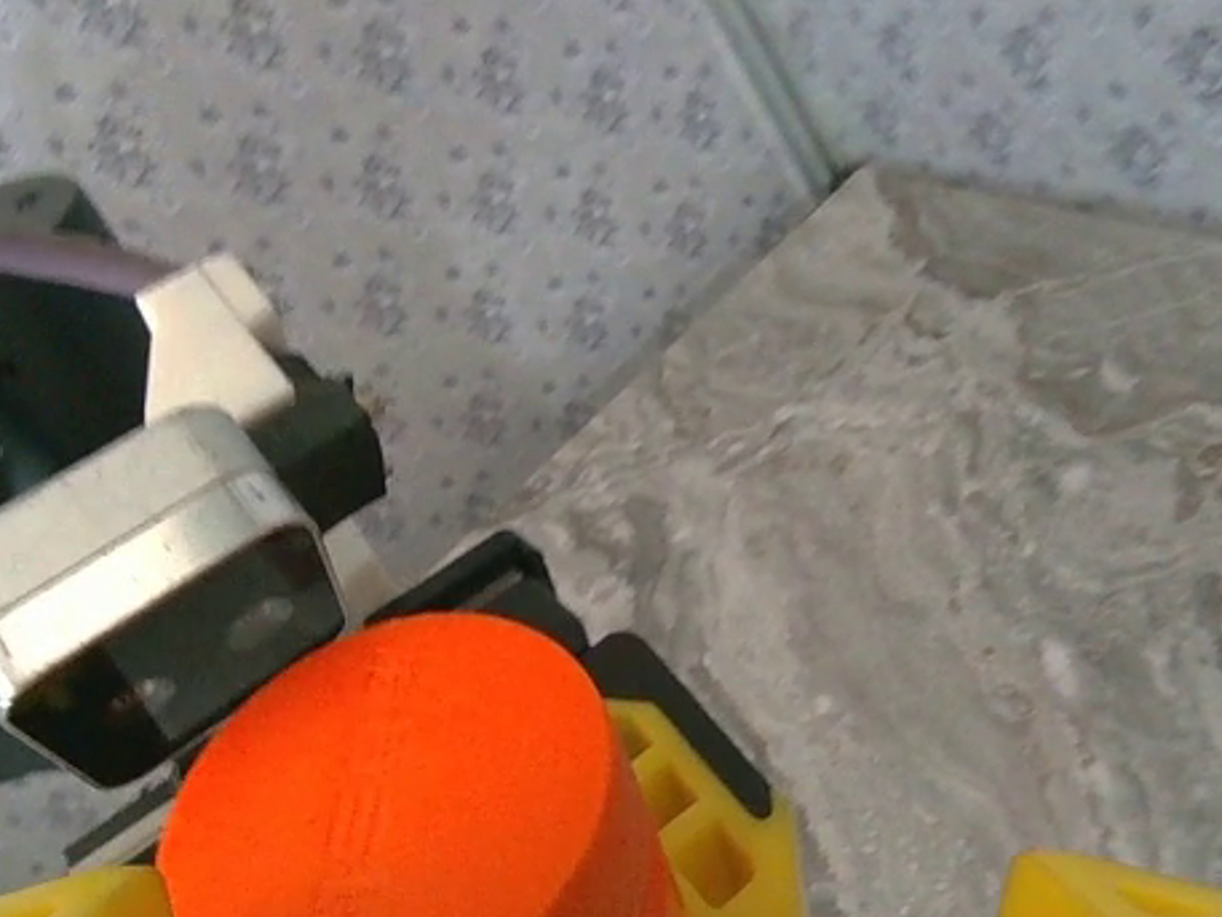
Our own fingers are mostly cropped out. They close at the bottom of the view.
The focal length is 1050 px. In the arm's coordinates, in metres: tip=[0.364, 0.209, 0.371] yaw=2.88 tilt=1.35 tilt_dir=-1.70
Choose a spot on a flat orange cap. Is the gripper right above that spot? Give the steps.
Flat orange cap: at (402, 808)
Spot straight below the gripper: (587, 909)
Error right in the image ≈ -0.015 m
Error up in the image ≈ 0.010 m
Image right, in the arm's axes = (cos(yaw), sin(yaw)) = (cos(2.88), sin(2.88)) = (-0.966, 0.259)
Image up, in the arm's axes = (-sin(yaw), cos(yaw)) = (-0.259, -0.966)
Move = error right · image right + error up · image up = -0.015 · (-0.966, 0.259) + 0.010 · (-0.259, -0.966) = (0.012, -0.014) m
New position = tip + move = (0.364, 0.209) + (0.012, -0.014) = (0.376, 0.195) m
Length of the move = √(0.012² + (-0.014)²) = 0.018 m
Lined up (within 0.02 m)? 0.018 < 0.02, so yes
